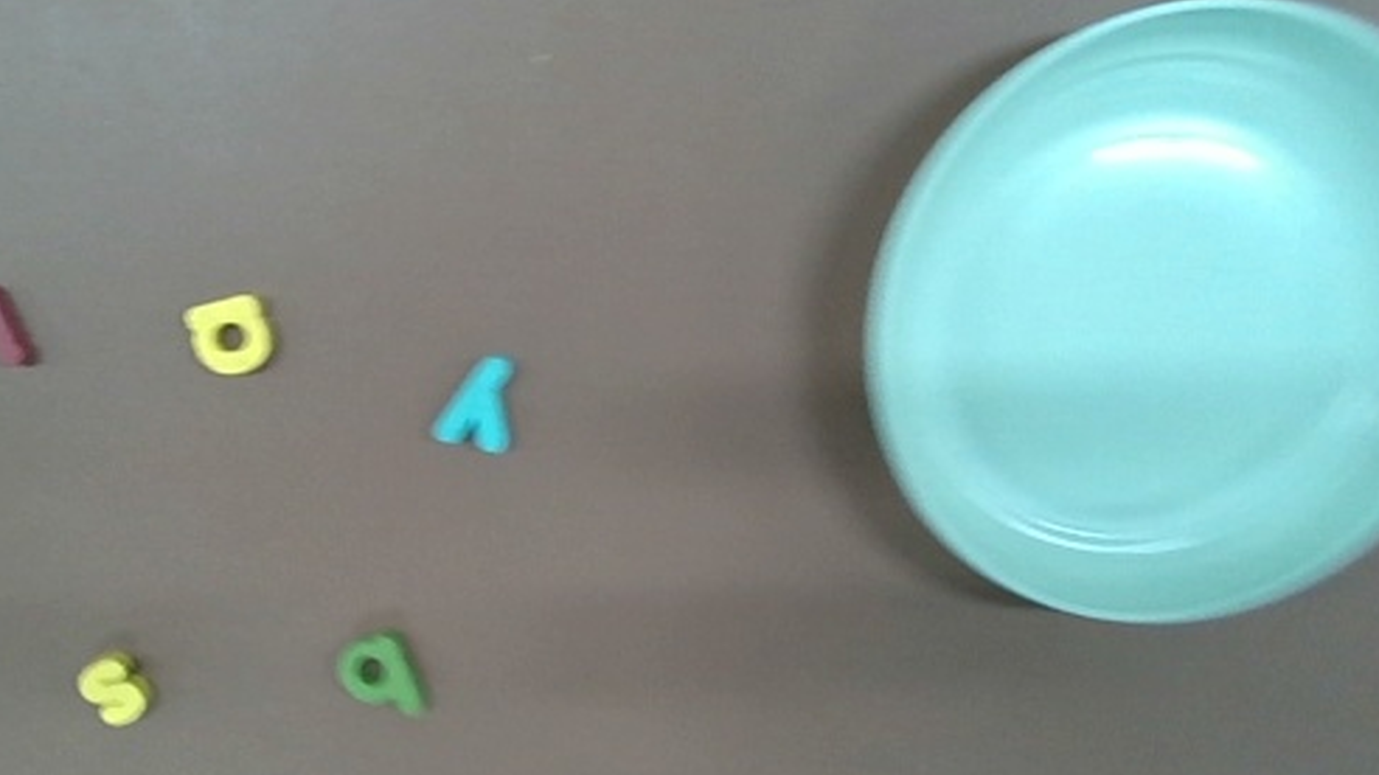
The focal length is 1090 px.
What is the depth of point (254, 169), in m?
0.360
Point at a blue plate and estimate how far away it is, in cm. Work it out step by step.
Position in the image: (1161, 327)
Edges: (1159, 7), (1159, 619)
Span in pixels = 619 − 7 = 612 px
Physical span ≈ 19.8 cm
Depth = focal length × physical span / span in pixels = 1090 × 19.8 / 612 = 35.3 cm
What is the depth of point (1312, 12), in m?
0.319
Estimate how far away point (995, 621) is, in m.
0.394
